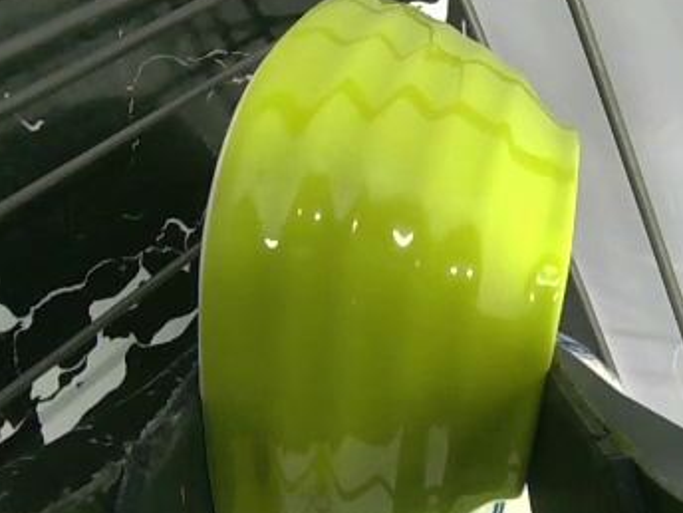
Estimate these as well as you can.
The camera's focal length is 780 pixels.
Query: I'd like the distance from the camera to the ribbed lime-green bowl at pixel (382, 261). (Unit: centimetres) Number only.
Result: 10.3
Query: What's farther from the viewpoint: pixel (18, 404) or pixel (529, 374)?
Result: pixel (18, 404)
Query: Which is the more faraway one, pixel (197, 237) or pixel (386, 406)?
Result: pixel (197, 237)
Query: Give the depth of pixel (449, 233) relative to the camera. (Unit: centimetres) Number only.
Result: 10.5
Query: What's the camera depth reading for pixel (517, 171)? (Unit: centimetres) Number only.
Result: 11.3
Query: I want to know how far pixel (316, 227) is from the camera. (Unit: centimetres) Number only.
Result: 10.3
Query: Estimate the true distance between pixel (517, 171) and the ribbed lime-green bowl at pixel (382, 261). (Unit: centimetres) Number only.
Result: 2.6
